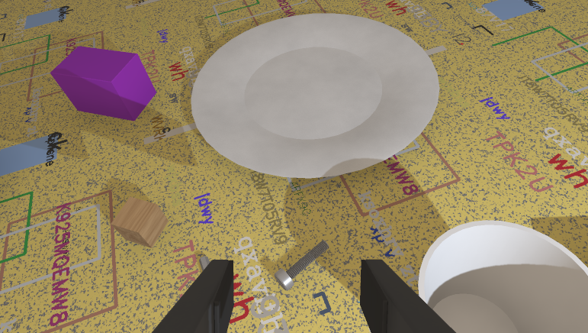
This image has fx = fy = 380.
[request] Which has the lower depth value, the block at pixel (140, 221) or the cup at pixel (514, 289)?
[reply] The cup
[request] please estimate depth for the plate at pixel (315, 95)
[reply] 15.8 inches
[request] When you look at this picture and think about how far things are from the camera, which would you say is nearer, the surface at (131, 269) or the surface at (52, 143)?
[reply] The surface at (131, 269)
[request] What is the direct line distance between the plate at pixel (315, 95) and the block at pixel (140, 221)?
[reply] 8.3 inches
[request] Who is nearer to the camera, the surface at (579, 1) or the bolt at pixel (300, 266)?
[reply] The bolt at pixel (300, 266)
